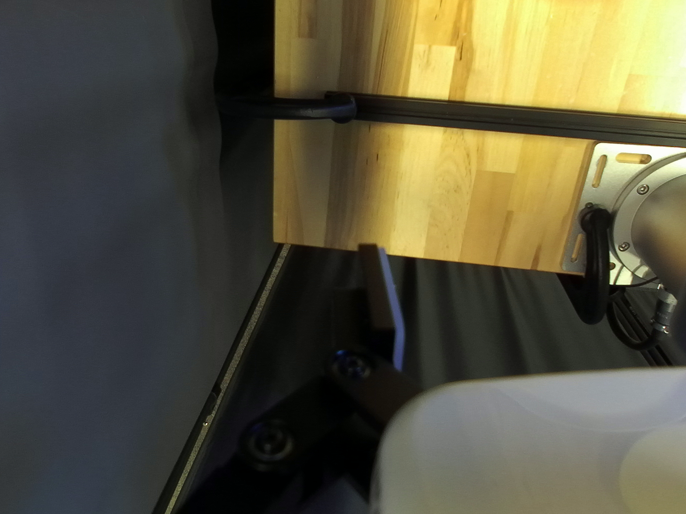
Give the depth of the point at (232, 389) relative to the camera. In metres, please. 0.676 meters
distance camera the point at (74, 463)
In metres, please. 0.402 meters
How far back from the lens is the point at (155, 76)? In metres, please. 0.462 meters
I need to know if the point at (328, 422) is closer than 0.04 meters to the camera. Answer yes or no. No
